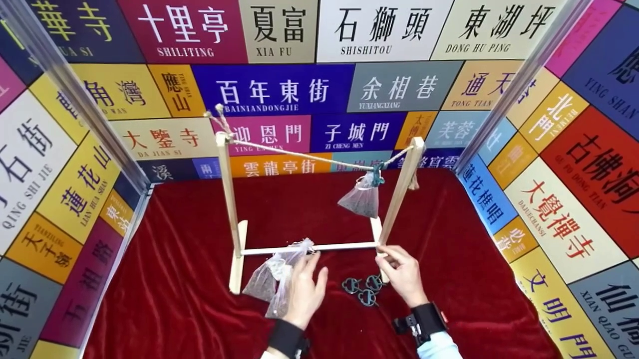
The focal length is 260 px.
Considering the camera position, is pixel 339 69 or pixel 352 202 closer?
pixel 352 202

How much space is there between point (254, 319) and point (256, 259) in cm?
16.2

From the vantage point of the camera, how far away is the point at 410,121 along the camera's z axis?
2.920 ft

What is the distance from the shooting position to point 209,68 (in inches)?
26.44

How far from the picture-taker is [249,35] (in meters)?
0.605

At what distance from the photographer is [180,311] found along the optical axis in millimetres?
682

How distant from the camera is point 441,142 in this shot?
0.987 metres

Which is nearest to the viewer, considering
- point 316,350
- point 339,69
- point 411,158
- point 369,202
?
point 411,158

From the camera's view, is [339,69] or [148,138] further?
[148,138]

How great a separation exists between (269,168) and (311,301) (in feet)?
1.881

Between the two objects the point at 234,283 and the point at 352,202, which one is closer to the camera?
the point at 352,202

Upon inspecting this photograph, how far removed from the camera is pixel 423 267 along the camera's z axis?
781 millimetres

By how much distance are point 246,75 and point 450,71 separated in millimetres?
576

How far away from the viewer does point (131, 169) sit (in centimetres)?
90.9

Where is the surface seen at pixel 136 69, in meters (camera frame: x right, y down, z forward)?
(-0.445, -0.288, 0.662)

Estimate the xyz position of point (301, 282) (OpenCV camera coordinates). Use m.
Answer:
(-0.024, 0.206, 0.548)

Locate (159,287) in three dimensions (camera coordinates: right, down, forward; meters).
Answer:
(-0.422, 0.285, 0.720)

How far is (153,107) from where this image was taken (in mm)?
755

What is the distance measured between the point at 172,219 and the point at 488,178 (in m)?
1.106

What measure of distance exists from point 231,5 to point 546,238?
1000 mm

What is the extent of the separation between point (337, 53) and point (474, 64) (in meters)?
0.406

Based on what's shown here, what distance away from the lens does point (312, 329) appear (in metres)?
0.655

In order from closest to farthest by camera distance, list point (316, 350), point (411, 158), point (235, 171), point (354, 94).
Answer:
point (411, 158), point (316, 350), point (354, 94), point (235, 171)
